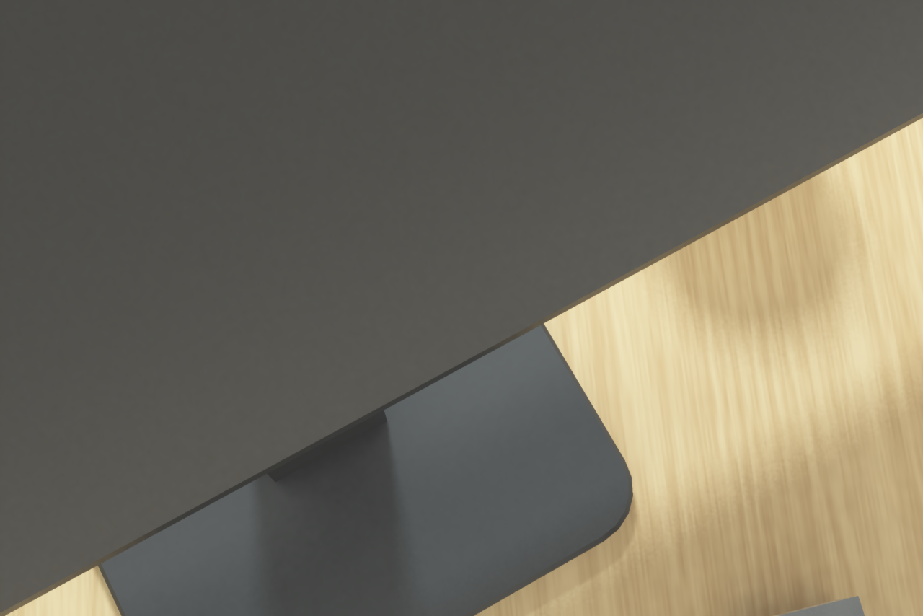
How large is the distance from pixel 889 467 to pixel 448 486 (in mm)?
195

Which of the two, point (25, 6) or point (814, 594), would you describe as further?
point (814, 594)

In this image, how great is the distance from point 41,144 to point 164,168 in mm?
30

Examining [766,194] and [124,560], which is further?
[124,560]

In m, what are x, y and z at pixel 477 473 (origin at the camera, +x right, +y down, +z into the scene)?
(0.007, 0.072, 0.554)

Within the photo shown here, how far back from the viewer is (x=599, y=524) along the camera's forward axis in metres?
0.55

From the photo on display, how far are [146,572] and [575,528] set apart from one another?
0.603 ft

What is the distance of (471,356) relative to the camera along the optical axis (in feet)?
1.58

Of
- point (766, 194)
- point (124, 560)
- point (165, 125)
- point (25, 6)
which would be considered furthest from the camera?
point (124, 560)

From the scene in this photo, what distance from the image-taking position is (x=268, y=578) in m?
0.54

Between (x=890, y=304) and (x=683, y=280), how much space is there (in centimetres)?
9.5

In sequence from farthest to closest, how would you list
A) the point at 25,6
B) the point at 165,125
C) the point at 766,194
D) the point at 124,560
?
the point at 124,560
the point at 766,194
the point at 165,125
the point at 25,6

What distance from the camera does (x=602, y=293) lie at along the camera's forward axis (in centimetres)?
58.7

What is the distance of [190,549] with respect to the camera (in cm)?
54.6

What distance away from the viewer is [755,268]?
23.22 inches

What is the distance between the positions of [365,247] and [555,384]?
0.27m

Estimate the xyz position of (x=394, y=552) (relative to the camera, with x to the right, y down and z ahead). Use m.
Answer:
(-0.029, 0.104, 0.545)

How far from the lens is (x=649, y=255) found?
0.48 meters

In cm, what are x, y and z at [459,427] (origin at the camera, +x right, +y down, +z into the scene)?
(-0.1, 5.2, 56.0)

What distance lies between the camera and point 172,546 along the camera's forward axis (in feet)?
1.79

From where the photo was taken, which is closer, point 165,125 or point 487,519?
point 165,125

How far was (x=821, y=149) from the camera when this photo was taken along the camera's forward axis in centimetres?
47.5

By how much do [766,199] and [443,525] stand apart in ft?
0.63
